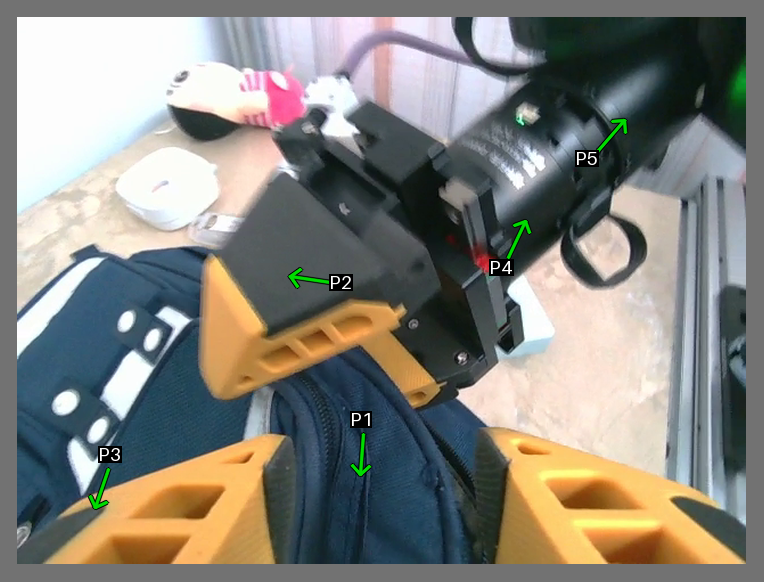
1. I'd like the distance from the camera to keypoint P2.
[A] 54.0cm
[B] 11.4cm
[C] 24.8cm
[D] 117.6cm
B
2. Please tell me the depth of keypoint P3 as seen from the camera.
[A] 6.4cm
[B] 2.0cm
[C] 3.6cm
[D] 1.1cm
A
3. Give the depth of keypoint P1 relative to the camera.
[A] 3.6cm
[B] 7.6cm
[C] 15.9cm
C
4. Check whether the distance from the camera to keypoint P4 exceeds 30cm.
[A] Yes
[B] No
B
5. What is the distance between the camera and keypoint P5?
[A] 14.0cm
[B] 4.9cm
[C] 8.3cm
A
